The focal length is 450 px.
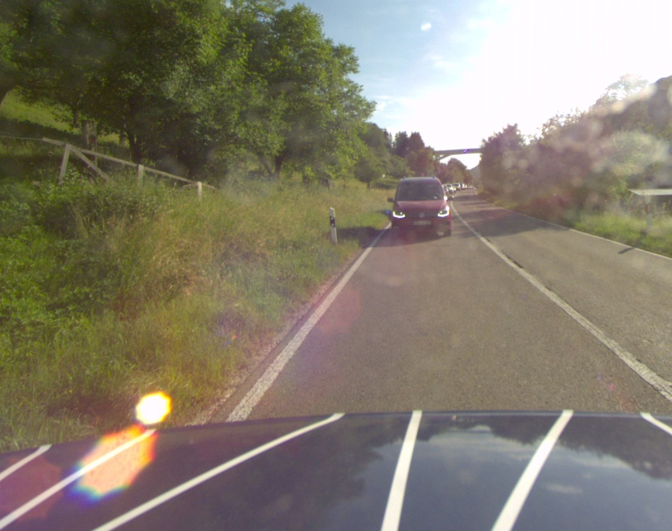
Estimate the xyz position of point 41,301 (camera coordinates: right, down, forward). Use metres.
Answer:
(-3.73, 0.40, 6.83)

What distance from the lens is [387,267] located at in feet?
30.0

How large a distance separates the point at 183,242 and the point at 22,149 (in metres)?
11.8

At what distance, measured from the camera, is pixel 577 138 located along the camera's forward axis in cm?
1840

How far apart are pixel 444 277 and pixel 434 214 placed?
4.92 meters

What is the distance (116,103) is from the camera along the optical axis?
568 inches

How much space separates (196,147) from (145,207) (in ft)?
22.3

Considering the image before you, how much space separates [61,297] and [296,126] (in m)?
21.8

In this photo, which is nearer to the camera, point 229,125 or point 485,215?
point 229,125

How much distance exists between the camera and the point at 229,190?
15442mm

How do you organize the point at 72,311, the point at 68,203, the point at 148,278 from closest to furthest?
the point at 72,311, the point at 148,278, the point at 68,203

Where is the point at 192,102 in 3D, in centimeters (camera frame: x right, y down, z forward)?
(-400, -471, 1319)

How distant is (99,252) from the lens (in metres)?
8.35

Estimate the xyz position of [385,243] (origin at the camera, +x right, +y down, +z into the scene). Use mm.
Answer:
(1500, -618, 12682)

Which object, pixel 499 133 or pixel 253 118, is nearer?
pixel 253 118

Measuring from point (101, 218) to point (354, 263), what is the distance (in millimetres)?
4782

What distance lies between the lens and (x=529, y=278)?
713 centimetres

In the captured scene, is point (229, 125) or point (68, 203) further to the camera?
point (229, 125)

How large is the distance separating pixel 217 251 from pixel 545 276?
5741 mm

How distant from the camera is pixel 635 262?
7683 millimetres

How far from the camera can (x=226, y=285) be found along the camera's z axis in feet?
25.0

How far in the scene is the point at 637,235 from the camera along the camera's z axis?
9.90 m

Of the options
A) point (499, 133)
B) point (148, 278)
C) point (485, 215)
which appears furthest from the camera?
point (499, 133)
